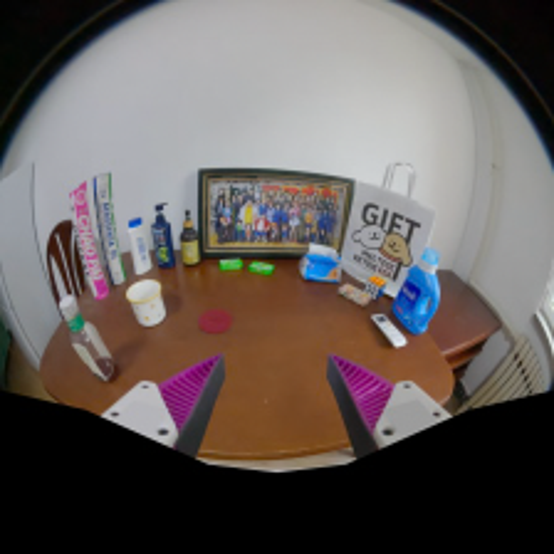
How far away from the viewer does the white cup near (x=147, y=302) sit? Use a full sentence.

Along the camera's viewing axis, the white cup near (x=147, y=302) is 0.438 m out.

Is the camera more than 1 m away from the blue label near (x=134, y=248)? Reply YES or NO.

NO

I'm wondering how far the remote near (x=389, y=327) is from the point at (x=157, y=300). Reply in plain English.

Straight-line distance, the point at (x=157, y=300) to the remote near (x=389, y=327): 0.612 m.

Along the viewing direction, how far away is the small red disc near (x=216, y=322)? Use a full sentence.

The estimated depth of the small red disc near (x=216, y=322) from the camera is 0.525 m.

